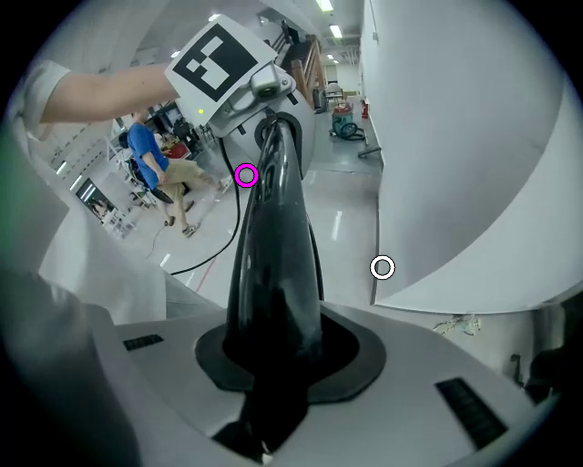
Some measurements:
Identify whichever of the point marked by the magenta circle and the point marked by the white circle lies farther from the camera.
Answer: The point marked by the magenta circle
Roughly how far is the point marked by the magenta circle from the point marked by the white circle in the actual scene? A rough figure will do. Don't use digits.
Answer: One hundred seventy-seven centimetres
